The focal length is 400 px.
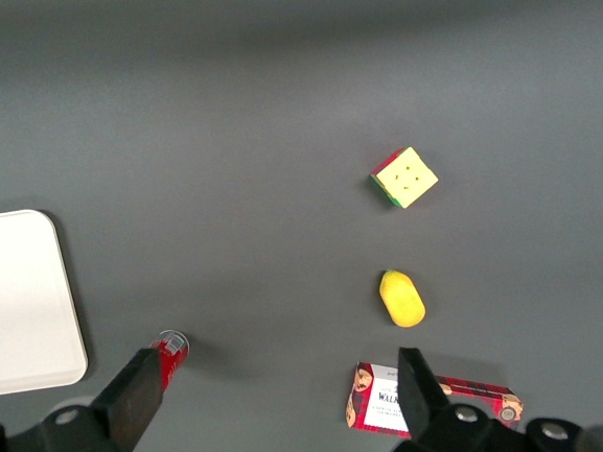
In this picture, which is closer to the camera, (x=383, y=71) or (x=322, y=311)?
(x=383, y=71)

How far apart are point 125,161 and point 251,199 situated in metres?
0.184

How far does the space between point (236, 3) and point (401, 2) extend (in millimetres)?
220

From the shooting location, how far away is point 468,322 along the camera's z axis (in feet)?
1.951

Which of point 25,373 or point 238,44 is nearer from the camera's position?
point 238,44

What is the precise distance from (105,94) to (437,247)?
1.679 ft

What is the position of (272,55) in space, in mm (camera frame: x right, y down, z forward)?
(-40, -230, 537)

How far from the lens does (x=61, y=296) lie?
590 millimetres

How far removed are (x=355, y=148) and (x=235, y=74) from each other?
192 millimetres

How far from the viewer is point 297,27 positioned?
53.1 centimetres

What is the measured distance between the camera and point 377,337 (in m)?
0.599

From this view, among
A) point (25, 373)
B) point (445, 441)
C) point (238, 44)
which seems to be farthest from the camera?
point (25, 373)

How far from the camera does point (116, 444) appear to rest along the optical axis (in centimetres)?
10.8

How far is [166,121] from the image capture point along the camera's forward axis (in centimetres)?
55.1

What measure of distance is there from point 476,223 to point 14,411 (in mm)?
752

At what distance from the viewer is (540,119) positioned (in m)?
0.548

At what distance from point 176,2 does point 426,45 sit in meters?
0.341

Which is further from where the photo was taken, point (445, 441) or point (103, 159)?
point (103, 159)

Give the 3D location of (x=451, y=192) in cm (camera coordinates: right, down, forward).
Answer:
(21.1, -4.7, 56.4)

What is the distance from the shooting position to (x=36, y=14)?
529 millimetres

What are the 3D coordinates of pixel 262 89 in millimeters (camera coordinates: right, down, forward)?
(-53, -187, 544)

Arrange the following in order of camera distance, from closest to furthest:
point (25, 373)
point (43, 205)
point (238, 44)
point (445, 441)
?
point (445, 441) < point (238, 44) < point (43, 205) < point (25, 373)

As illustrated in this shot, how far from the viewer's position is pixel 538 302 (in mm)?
590
